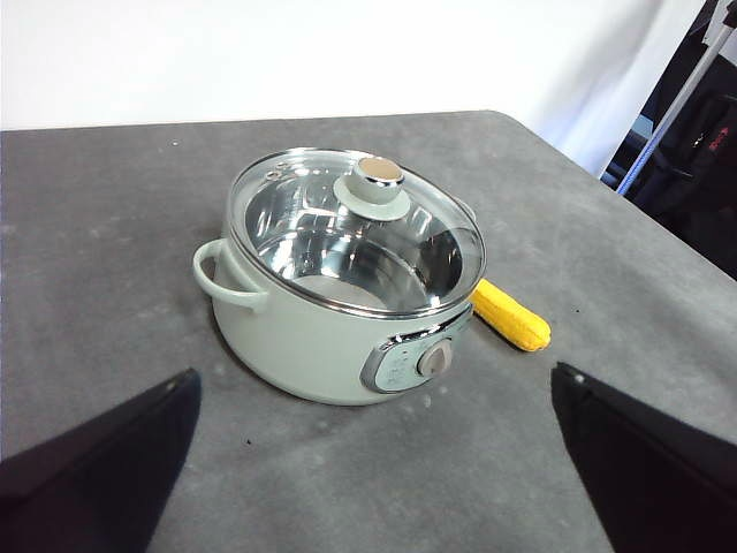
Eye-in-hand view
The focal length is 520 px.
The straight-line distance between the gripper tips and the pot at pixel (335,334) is 27.0 cm.
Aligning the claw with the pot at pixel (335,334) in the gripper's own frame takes 3.2 cm left and 11.0 cm down.
